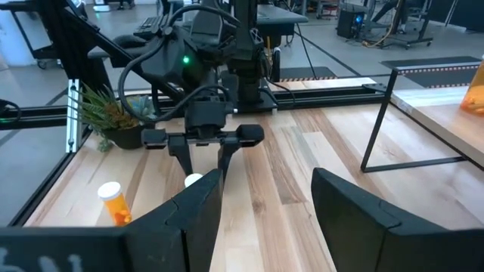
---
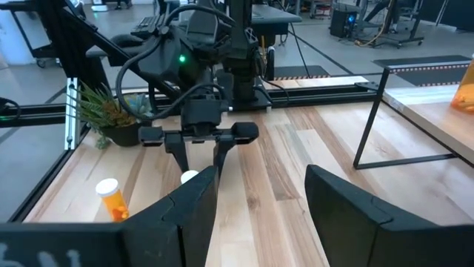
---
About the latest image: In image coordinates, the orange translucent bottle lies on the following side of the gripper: right.
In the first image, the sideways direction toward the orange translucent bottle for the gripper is right.
